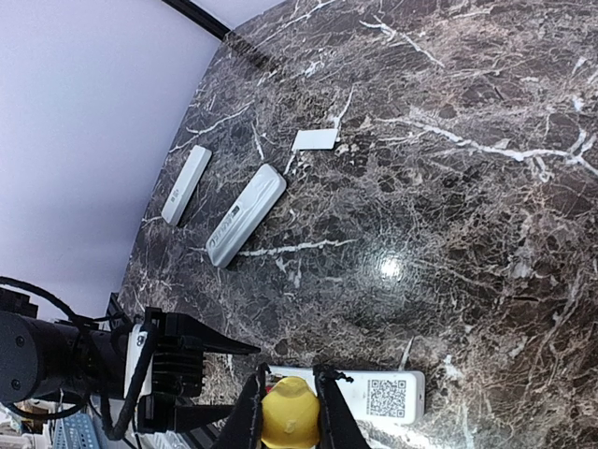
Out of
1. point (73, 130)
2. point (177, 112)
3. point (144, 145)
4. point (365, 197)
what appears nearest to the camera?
point (365, 197)

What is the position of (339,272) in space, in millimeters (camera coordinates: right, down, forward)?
(42, 40, 269)

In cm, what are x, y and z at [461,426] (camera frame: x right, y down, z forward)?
(11.1, 13.1, 16.0)

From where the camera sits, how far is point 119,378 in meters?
0.199

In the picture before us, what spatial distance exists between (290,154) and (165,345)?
0.863 feet

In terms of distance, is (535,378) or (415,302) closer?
(535,378)

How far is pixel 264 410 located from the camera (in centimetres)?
7.3

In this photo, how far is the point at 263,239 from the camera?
35.1cm

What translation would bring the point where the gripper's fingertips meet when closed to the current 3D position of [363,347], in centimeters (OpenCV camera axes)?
(5.6, 4.2, 13.7)

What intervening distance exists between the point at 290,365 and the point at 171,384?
14.2cm

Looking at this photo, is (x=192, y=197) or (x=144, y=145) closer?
(x=192, y=197)

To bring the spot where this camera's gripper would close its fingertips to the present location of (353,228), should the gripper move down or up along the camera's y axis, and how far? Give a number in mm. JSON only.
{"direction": "up", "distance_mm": 49}

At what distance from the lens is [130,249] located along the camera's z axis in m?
0.668

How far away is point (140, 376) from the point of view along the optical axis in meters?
0.137

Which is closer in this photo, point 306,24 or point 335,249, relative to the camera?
point 335,249

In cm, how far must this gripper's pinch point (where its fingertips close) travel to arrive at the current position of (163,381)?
9.5

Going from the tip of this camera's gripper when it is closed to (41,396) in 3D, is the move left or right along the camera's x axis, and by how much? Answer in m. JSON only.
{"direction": "left", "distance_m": 0.163}

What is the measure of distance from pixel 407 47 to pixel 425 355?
0.982ft

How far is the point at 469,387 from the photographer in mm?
167

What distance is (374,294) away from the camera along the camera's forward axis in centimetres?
24.0

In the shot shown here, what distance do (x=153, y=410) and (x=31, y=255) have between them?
1.836 ft

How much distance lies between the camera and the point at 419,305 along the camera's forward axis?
8.34 inches

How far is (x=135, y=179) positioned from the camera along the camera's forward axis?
2.164 ft

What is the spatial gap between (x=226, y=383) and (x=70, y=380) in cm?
17.3

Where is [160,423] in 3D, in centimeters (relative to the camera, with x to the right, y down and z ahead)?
(-9.7, 14.8, 19.4)

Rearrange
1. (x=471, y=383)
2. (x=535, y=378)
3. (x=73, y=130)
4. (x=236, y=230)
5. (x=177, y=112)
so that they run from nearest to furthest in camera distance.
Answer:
1. (x=535, y=378)
2. (x=471, y=383)
3. (x=236, y=230)
4. (x=73, y=130)
5. (x=177, y=112)

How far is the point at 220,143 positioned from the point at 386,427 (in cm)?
45.4
